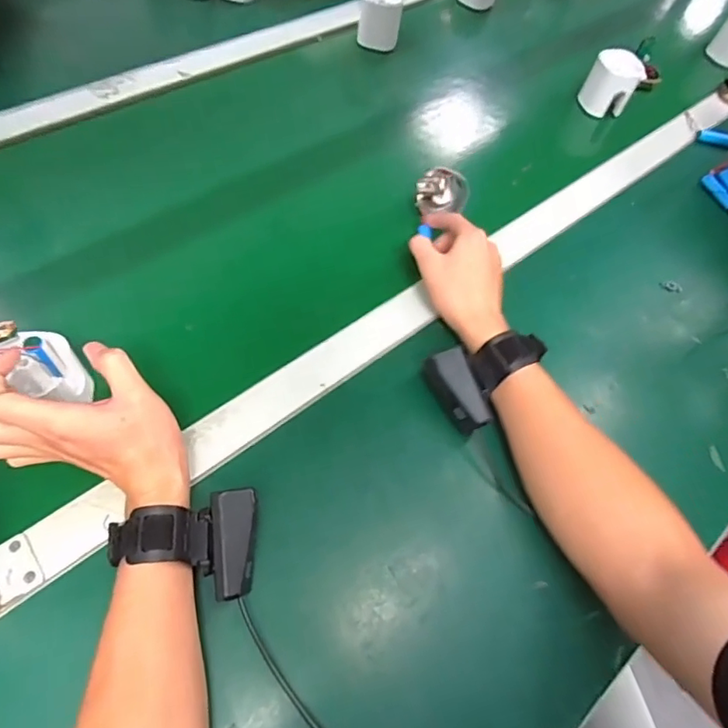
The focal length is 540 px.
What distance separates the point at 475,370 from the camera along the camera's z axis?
1.492 feet

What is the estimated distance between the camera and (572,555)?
1.293 ft

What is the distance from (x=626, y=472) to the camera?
0.392 m

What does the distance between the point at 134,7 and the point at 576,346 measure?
77.7 centimetres

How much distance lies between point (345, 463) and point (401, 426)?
57mm

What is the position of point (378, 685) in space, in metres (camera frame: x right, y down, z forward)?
(0.010, 0.216, 0.373)

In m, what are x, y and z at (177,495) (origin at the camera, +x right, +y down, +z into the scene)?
(-0.126, 0.088, 0.366)

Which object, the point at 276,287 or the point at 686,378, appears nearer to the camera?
the point at 686,378

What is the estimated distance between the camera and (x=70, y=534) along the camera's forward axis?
38.9 cm

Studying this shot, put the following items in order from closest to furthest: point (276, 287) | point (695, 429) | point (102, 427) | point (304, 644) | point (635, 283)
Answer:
point (102, 427), point (304, 644), point (695, 429), point (635, 283), point (276, 287)

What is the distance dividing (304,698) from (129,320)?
1.380 feet

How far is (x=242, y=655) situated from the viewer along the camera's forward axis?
36.6cm

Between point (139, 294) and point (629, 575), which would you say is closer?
point (629, 575)

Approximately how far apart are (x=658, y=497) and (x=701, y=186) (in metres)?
0.488

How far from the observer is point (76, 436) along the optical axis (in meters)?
0.340

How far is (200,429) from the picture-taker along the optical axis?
0.441 meters

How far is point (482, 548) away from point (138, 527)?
24.8 centimetres

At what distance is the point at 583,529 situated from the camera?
386mm

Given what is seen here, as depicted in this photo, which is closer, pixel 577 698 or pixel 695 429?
pixel 577 698

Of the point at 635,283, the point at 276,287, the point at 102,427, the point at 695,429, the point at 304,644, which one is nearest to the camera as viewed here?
the point at 102,427

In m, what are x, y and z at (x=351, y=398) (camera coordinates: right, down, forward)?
(-0.011, 0.029, 0.450)

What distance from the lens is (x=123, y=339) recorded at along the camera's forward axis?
0.594 m

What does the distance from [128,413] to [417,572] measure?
0.237 metres
